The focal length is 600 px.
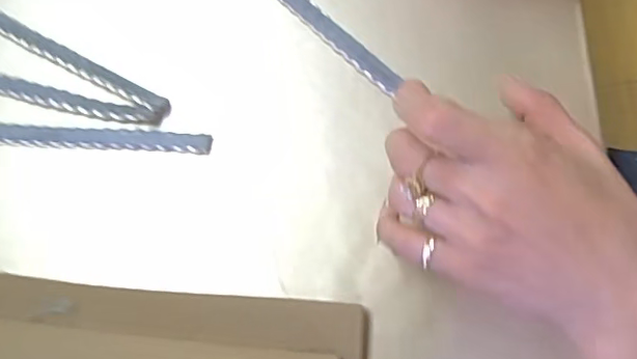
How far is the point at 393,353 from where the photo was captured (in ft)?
0.994

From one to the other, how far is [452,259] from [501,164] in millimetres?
50

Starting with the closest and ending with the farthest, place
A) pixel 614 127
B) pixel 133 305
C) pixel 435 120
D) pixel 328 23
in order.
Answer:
1. pixel 435 120
2. pixel 133 305
3. pixel 328 23
4. pixel 614 127

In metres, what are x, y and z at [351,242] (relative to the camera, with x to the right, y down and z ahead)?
(0.017, 0.033, 0.322)

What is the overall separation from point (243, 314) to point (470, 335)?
11.3 cm

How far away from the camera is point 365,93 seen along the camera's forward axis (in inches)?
13.36

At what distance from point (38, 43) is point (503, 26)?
0.897 ft

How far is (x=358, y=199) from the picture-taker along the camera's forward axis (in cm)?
32.7

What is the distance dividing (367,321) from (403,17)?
173mm

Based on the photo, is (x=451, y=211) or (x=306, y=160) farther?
(x=306, y=160)

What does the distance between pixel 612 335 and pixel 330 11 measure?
0.726 feet

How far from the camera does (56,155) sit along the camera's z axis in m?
0.342

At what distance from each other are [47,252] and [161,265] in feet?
0.213

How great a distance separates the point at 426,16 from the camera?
34.8 centimetres

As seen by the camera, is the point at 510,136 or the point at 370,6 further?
the point at 370,6

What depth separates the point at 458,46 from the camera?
1.113 ft

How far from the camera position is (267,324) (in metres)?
0.305

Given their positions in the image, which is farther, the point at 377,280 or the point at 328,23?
the point at 328,23

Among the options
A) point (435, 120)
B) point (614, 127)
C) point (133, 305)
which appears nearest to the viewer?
point (435, 120)

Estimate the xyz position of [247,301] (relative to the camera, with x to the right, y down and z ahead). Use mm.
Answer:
(-37, 63, 313)

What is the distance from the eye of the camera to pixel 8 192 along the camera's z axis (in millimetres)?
340

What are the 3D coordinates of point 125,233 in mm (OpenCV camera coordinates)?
(-107, 30, 333)

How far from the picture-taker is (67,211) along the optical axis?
13.29 inches
